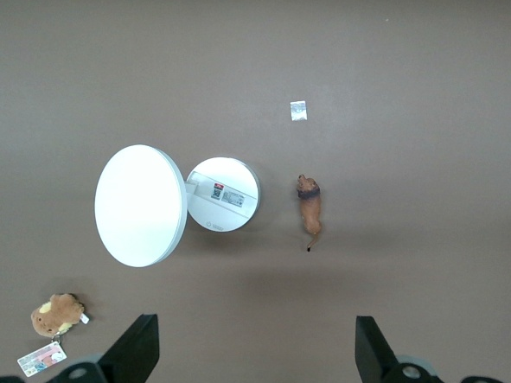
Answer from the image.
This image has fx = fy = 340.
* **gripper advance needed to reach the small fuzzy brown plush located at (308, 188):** 31.8 centimetres.
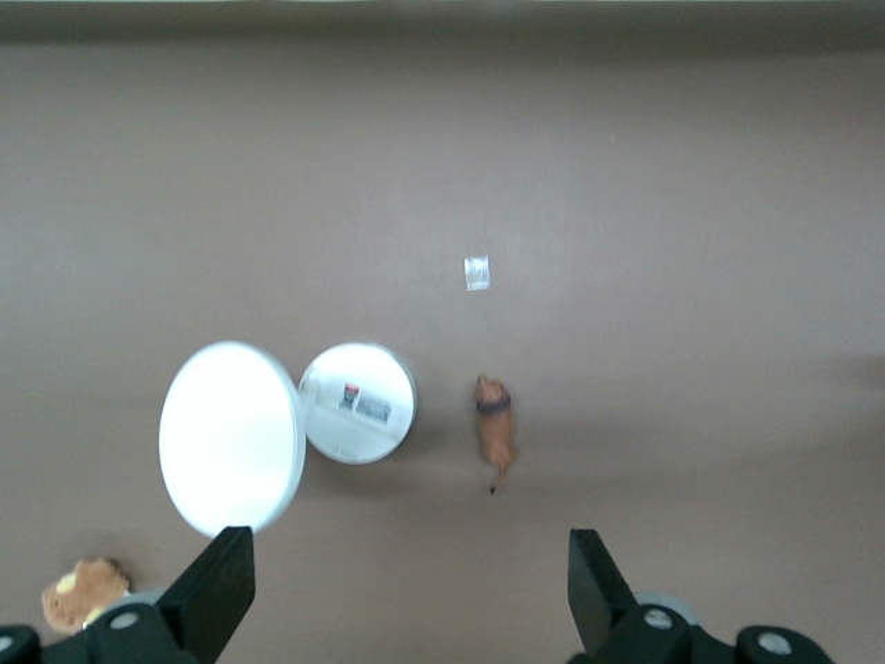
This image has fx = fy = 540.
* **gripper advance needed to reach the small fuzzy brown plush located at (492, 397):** 32.3 centimetres.
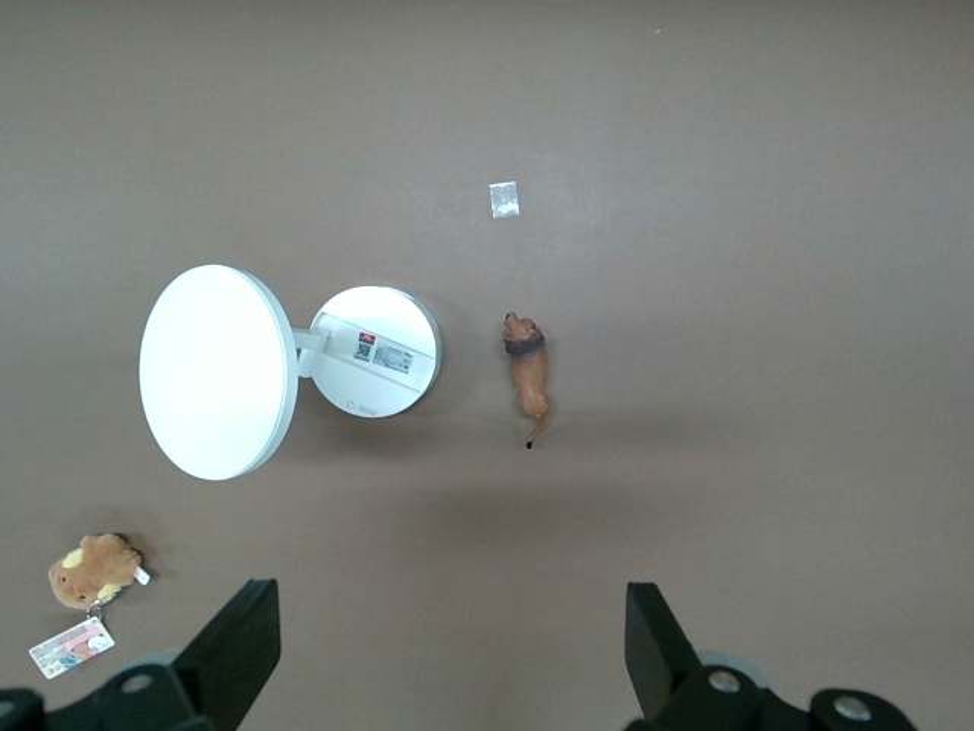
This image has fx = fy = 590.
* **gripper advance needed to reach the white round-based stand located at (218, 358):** 15.3 centimetres.
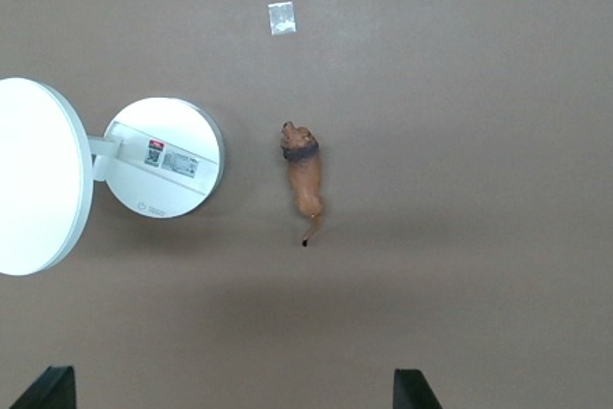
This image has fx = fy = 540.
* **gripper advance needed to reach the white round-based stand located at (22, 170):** 15.2 centimetres.
